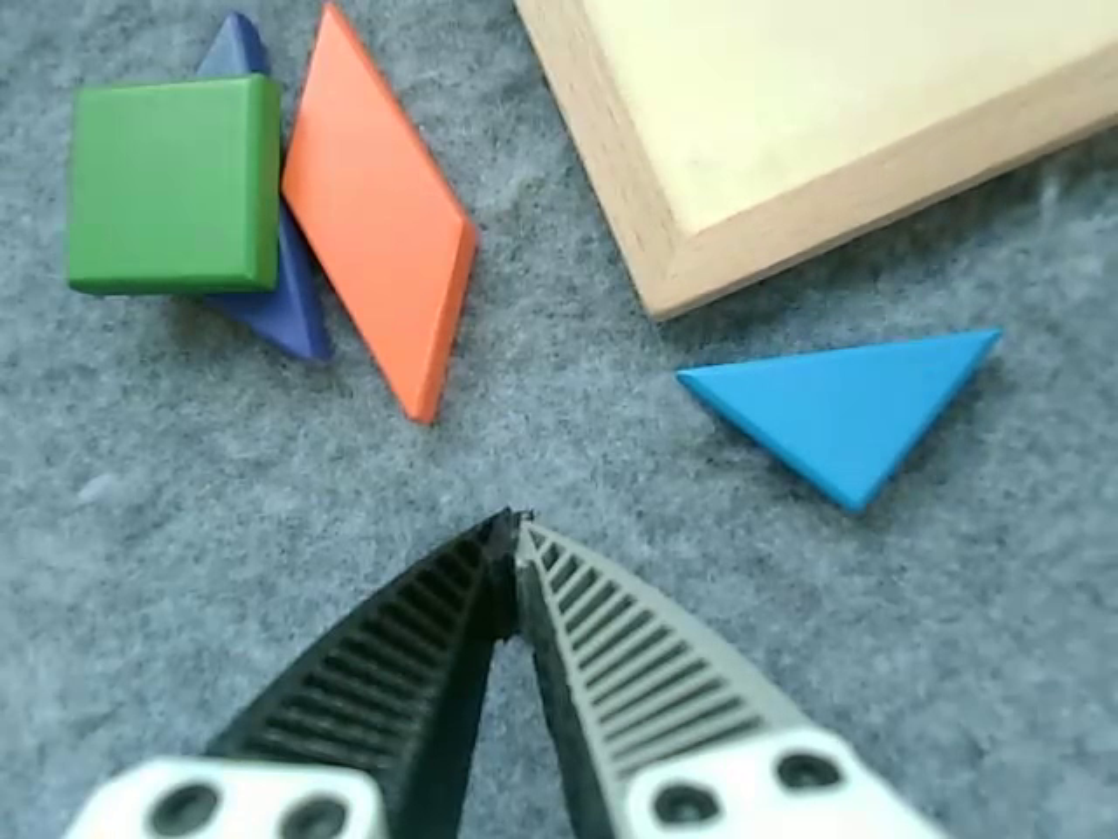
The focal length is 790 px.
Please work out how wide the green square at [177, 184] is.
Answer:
About 1.4 in, judging by the image.
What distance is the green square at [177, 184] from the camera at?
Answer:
I'd estimate 5.0 in.
